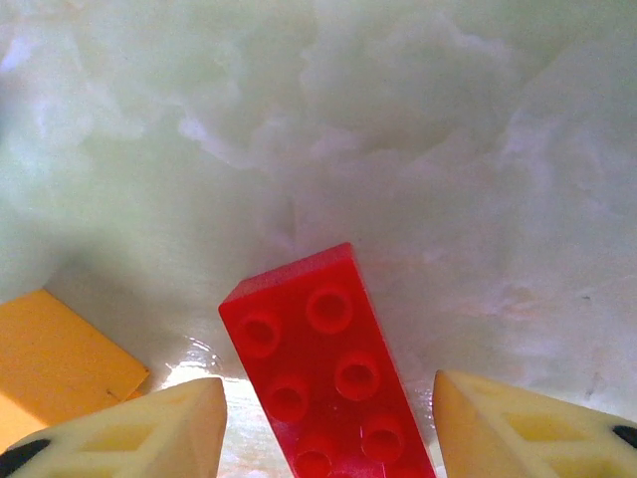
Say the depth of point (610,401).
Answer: 10.3 centimeters
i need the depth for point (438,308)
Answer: 10.1 centimeters
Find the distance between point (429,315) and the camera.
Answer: 10.2 centimeters
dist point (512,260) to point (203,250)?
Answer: 8.0 centimeters
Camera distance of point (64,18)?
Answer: 9.4 centimeters
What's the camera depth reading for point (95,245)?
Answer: 10.4 centimeters
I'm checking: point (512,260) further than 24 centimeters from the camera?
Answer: nope
